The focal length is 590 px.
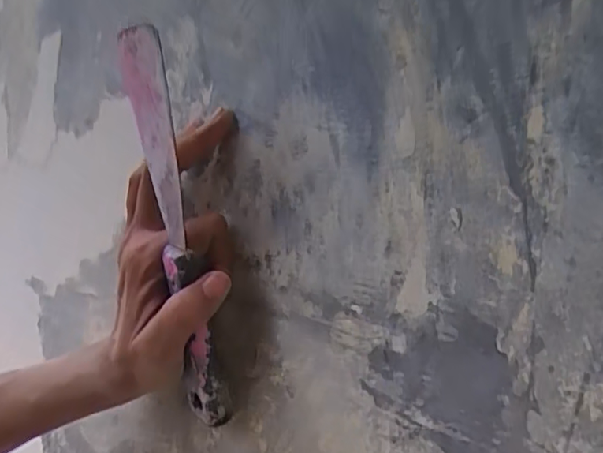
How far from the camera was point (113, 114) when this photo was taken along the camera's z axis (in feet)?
1.306

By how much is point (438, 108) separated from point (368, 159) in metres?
0.040

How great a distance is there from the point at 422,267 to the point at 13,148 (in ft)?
1.376

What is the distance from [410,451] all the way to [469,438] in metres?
0.031

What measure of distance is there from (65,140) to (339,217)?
279mm

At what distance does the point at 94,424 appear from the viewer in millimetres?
429

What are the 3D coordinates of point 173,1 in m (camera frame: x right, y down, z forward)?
(-0.076, -0.133, 0.352)

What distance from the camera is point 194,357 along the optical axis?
0.303m

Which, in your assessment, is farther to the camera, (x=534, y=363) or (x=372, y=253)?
(x=372, y=253)

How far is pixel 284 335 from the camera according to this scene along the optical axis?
296 millimetres

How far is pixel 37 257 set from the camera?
49.4 centimetres

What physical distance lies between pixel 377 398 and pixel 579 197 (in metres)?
0.123

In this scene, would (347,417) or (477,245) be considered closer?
(477,245)

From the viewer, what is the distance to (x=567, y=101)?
0.201 m

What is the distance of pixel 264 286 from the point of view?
306 millimetres

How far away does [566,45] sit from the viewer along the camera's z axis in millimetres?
203

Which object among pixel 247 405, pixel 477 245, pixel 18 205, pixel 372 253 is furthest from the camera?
pixel 18 205

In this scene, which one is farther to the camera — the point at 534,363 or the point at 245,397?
the point at 245,397

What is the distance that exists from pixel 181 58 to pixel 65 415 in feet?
0.698

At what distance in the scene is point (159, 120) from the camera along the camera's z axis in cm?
27.0

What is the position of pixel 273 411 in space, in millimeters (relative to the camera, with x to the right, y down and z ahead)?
(-14, 96, 307)

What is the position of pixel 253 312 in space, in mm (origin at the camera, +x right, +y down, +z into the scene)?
(-26, 46, 317)

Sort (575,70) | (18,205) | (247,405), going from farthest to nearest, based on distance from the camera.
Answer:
(18,205) → (247,405) → (575,70)
